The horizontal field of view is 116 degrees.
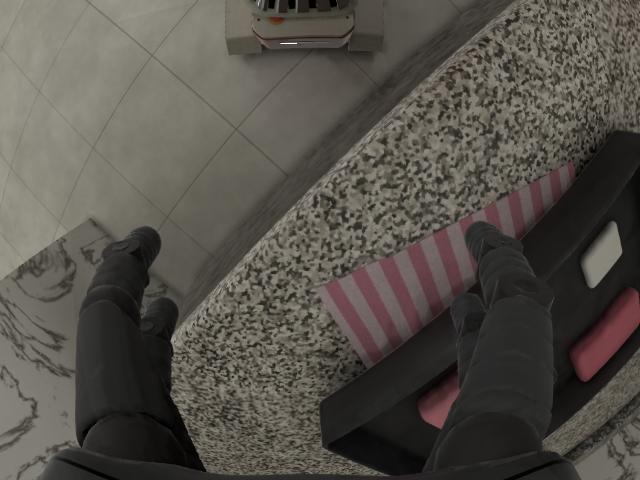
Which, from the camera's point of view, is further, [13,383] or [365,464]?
[13,383]

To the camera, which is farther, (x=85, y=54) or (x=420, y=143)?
(x=85, y=54)

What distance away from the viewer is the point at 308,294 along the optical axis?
322 millimetres

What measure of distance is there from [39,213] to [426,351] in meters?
1.73

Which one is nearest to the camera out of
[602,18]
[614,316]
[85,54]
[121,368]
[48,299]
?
[121,368]

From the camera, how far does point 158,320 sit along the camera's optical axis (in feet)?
0.40

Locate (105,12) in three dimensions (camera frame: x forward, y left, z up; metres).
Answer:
(0.812, 0.842, 0.893)

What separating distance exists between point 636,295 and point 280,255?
0.51m

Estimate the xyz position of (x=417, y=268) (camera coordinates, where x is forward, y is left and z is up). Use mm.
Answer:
(311, -99, -29)

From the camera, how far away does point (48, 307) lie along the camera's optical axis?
746mm

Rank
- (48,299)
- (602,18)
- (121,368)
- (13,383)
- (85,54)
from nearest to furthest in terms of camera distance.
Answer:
(121,368)
(602,18)
(13,383)
(48,299)
(85,54)

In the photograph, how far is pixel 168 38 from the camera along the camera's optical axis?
89.0 cm

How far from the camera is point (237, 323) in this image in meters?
0.34

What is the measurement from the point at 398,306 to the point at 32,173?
167.6 cm

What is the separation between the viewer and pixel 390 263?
1.003 ft

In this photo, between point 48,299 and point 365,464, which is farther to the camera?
point 48,299

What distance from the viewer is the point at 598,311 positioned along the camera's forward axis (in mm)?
333

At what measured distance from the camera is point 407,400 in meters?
0.35

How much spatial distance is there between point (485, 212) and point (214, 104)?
999mm

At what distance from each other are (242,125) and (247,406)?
36.04 inches

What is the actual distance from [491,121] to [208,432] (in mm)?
577

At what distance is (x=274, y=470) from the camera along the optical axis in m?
0.49

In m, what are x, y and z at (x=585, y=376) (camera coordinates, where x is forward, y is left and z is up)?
(0.341, -0.417, -0.214)
